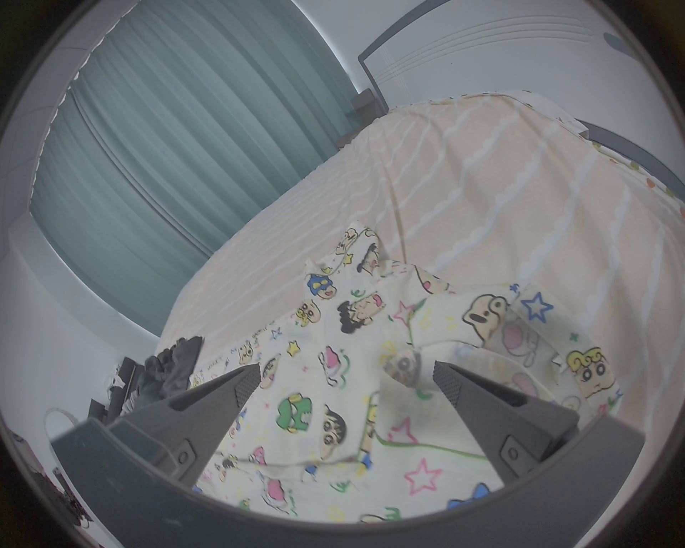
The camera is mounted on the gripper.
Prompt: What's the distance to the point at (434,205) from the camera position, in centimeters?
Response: Approx. 26 cm.

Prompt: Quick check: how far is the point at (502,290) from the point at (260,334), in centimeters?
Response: Approx. 34 cm.

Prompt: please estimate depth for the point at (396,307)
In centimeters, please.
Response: Approx. 17 cm.

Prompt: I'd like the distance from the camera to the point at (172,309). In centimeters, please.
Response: Approx. 101 cm.

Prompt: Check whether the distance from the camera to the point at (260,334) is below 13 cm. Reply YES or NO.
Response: NO.

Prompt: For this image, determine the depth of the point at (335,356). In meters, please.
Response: Approx. 0.19 m.

